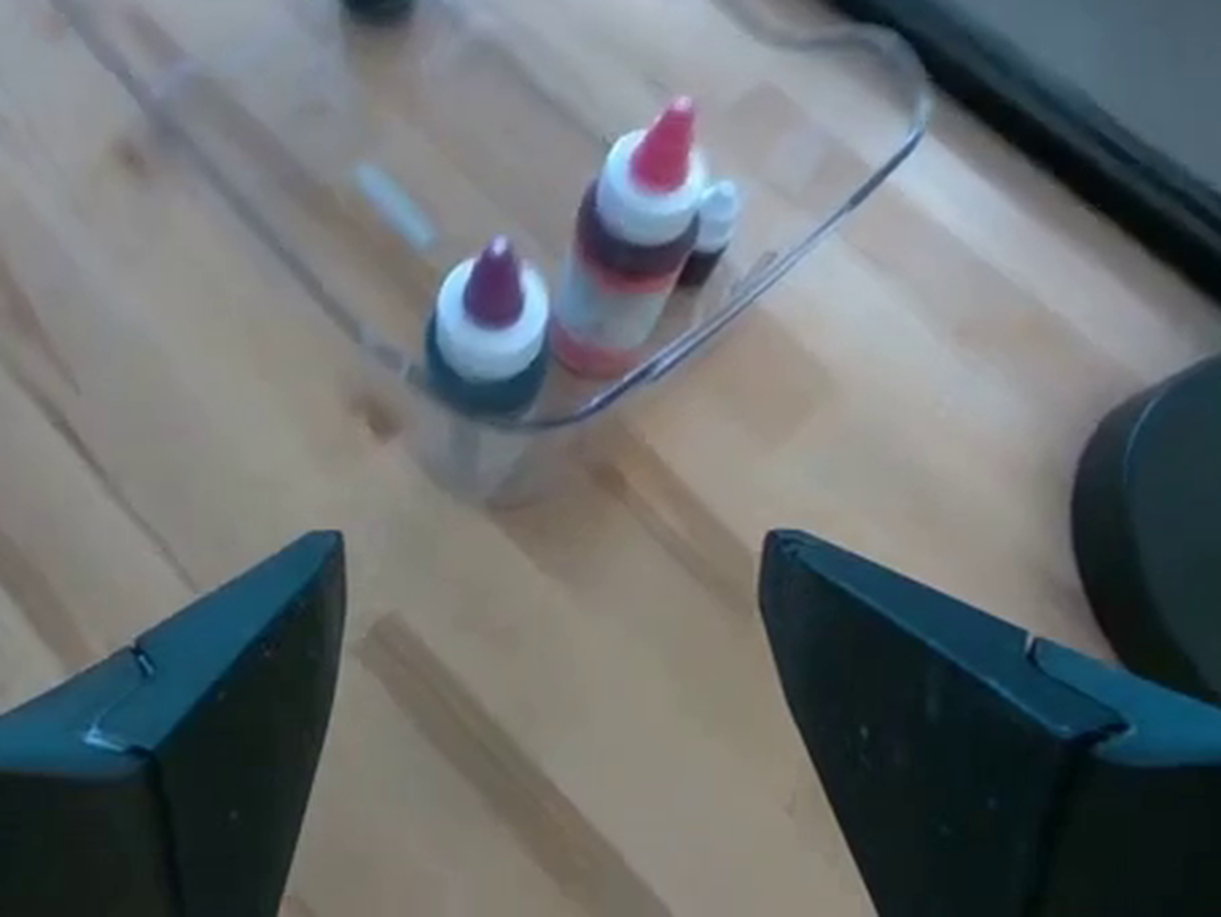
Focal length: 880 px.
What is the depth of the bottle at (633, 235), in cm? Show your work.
Actual size ≈ 2.7 cm
Edge pixels: (579, 212), (685, 259)
Size in the image = √((685 − 579)² + (259 − 212)²) = 116 px
Depth = focal length × actual size ÷ size in the image = 880 × 2.7 ÷ 116 = 20.5 cm
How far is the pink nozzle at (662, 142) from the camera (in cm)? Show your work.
Actual size ≈ 1.7 cm
Edge pixels: (657, 189), (667, 106)
Size in the image = √((667 − 657)² + (189 − 106)²) = 84 px
Depth = focal length × actual size ÷ size in the image = 880 × 1.7 ÷ 84 = 17.8 cm
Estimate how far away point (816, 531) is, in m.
0.30
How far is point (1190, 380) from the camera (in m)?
0.30
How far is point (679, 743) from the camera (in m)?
0.28
